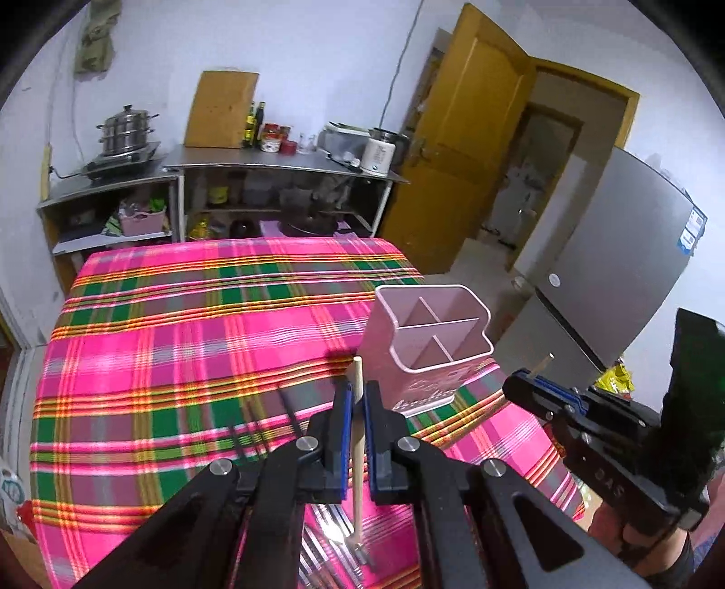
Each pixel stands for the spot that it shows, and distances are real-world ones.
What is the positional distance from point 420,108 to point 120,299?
1607mm

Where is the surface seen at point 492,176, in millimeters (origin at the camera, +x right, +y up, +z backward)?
(976, 1030, -1693)

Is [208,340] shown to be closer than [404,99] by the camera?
Yes

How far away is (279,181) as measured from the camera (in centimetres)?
137.9

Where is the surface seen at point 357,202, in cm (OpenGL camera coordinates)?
(-1.1, 72.4, -165.7)

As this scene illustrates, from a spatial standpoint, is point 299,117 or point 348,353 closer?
point 348,353

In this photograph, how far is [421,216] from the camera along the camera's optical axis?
5.509ft

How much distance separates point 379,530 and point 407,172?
158.0 centimetres

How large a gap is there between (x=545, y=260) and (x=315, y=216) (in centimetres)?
247.4

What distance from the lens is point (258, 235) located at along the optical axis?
140.9cm

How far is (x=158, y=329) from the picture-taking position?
1.074 ft

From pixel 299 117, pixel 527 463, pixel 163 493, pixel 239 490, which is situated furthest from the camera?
pixel 299 117

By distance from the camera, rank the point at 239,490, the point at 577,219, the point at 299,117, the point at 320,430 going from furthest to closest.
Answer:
1. the point at 577,219
2. the point at 299,117
3. the point at 320,430
4. the point at 239,490

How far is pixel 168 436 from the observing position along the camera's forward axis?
0.234 meters

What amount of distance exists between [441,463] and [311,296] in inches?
16.67

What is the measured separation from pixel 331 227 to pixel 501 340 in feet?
3.422

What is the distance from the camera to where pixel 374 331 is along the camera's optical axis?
0.308m

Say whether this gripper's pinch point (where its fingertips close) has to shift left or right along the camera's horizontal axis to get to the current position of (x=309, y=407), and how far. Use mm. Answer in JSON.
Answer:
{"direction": "left", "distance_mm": 60}

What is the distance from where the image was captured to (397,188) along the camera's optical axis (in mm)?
1466

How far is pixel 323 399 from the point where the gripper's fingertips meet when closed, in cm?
22.0

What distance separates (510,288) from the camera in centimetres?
254.4

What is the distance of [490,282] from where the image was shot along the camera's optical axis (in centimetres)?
247.2

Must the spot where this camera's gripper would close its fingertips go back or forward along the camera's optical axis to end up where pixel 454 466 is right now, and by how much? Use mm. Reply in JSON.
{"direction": "back", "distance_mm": 59}

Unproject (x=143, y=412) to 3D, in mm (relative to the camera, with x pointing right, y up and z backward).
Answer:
(-253, -111, -239)

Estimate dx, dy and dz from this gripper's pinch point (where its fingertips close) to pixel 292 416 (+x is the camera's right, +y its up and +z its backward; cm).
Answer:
(-7.8, -8.2, -17.6)

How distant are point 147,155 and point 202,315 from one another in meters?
0.976

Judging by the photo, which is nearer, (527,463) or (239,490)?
(239,490)
